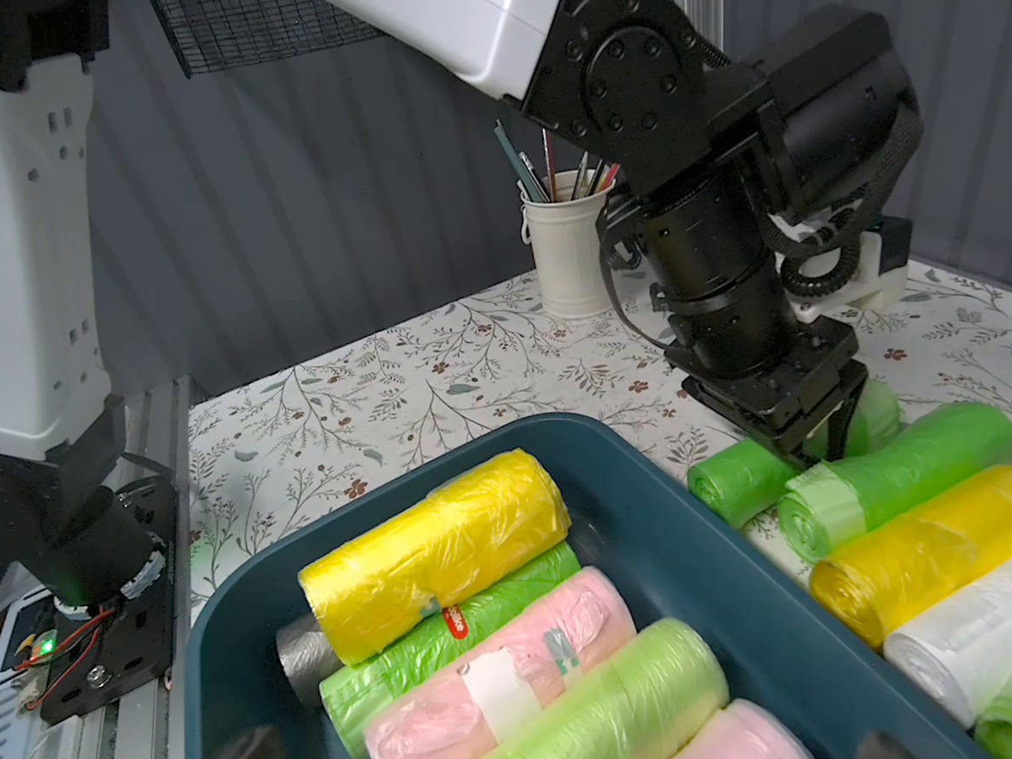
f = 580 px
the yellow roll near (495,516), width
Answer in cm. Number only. 5.2
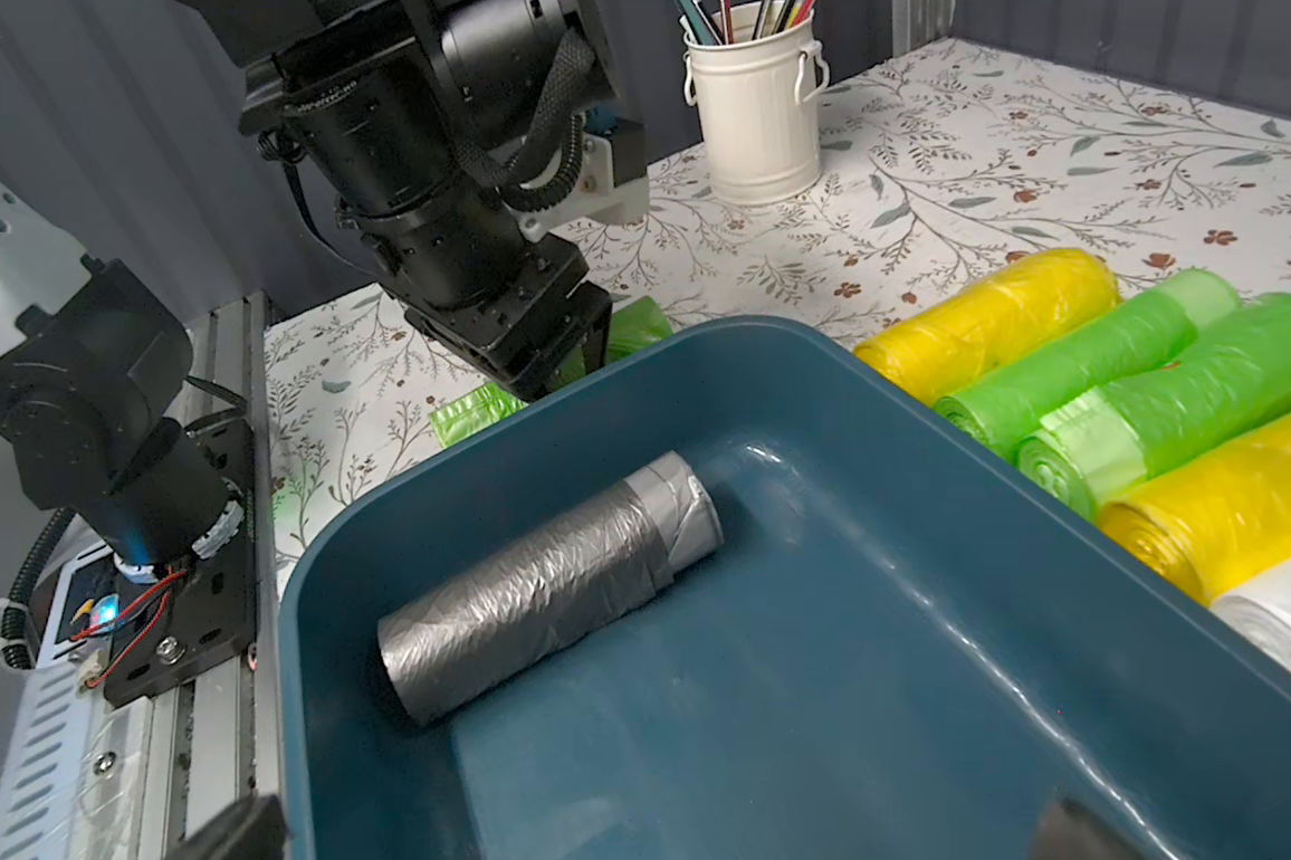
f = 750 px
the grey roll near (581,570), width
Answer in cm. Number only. 4.6
